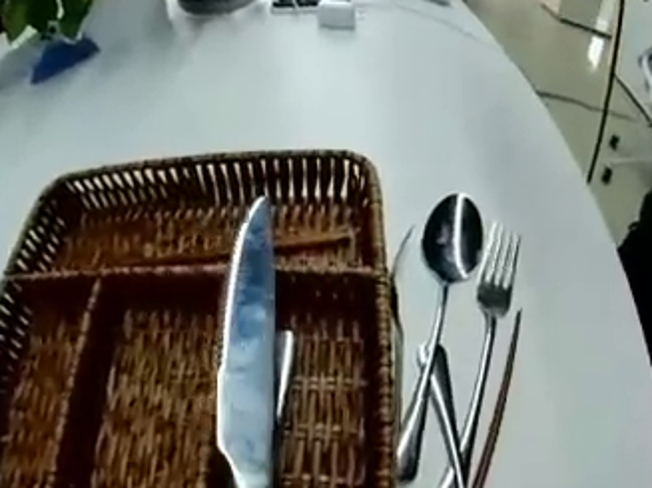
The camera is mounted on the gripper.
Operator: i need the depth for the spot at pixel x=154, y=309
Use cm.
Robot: 25.7
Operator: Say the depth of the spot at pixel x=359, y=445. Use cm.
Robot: 20.9
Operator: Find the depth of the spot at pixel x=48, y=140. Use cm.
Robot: 41.3
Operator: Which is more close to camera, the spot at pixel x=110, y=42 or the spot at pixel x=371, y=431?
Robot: spot at pixel x=371, y=431
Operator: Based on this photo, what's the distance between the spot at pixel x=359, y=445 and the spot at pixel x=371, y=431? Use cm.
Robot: 2.2
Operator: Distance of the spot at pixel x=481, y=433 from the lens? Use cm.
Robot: 21.9
